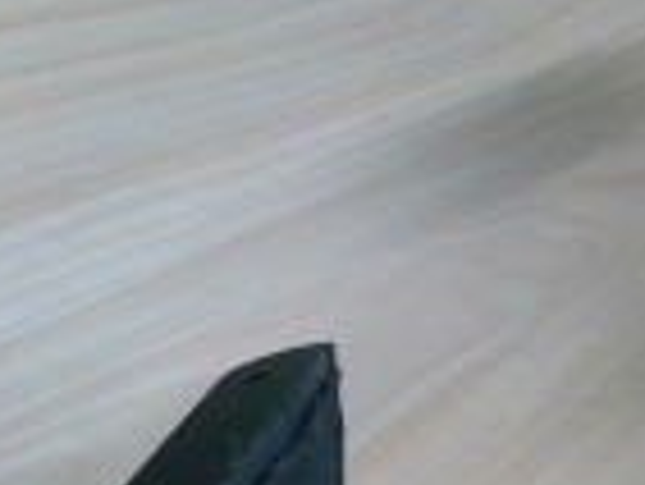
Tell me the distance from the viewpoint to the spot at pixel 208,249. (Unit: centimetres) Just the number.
28.0

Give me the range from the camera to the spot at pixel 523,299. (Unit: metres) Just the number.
0.306

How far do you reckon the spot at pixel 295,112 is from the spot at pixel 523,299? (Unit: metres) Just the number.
0.089

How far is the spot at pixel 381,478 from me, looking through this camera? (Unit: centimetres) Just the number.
26.0

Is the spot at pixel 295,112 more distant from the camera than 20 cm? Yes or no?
yes

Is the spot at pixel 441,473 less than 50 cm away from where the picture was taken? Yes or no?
yes

